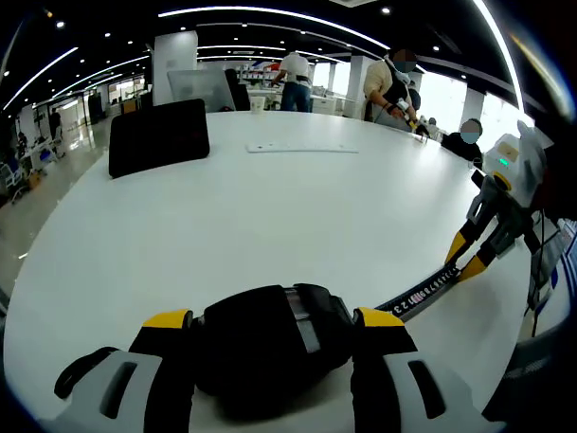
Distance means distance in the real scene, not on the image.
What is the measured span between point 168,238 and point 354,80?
636.7 centimetres

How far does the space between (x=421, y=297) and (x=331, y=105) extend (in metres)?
4.139

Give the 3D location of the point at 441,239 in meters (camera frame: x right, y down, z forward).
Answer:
(0.261, 0.037, 0.265)

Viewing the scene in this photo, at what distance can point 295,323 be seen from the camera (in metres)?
0.065

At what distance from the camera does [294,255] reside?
0.712 ft

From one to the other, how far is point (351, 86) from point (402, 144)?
552.5cm

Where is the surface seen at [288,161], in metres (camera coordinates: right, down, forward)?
(0.000, -0.117, 0.417)

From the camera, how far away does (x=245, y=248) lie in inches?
8.48

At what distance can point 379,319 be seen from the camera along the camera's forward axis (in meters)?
0.084

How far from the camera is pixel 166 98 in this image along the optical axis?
2833 mm

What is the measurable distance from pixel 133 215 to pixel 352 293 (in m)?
0.303

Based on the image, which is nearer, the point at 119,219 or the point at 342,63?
the point at 119,219

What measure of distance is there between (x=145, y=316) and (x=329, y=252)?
204 millimetres

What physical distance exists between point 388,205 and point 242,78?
6.061m

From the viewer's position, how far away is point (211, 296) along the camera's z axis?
16.1 centimetres

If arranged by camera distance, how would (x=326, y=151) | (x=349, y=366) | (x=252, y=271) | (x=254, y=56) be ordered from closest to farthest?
(x=349, y=366) → (x=252, y=271) → (x=326, y=151) → (x=254, y=56)

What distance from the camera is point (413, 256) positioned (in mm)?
231

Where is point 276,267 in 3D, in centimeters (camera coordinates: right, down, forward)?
(-1.2, 5.3, 20.1)

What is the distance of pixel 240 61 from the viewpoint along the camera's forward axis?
4.818 meters

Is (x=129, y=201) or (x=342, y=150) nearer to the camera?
(x=129, y=201)

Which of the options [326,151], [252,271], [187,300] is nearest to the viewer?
[187,300]

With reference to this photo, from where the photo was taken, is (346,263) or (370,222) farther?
(370,222)

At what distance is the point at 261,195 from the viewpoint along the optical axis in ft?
0.984
